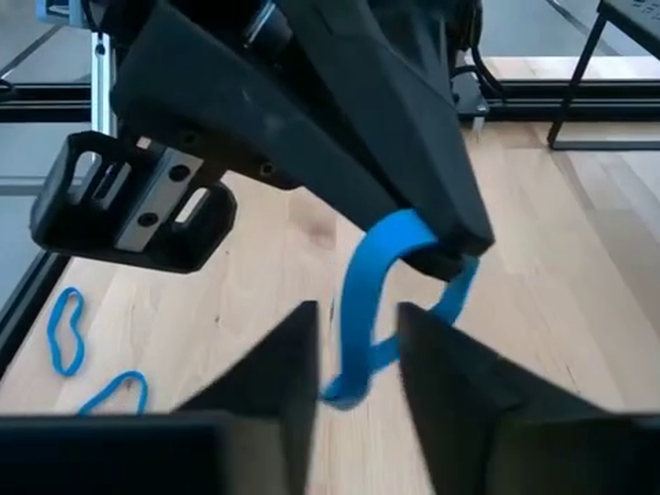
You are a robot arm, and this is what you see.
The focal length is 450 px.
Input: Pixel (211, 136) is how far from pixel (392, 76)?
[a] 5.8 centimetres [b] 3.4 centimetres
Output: a
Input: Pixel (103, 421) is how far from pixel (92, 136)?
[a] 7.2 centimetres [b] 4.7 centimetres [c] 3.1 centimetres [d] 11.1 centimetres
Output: d
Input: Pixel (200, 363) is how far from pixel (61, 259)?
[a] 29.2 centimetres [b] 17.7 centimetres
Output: b
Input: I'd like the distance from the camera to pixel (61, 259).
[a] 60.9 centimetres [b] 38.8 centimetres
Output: b
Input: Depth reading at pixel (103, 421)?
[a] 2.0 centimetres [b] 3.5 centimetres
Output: b
